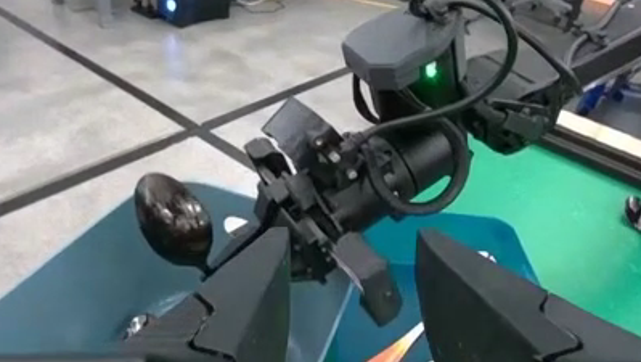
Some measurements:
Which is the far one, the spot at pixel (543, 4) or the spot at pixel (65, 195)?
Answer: The spot at pixel (543, 4).
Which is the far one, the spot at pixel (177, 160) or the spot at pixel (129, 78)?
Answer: The spot at pixel (129, 78).
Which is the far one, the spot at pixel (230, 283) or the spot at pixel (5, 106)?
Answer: The spot at pixel (5, 106).
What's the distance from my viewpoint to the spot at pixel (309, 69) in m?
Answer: About 2.9 metres.
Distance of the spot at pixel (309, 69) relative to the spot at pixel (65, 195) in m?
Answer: About 1.5 metres.
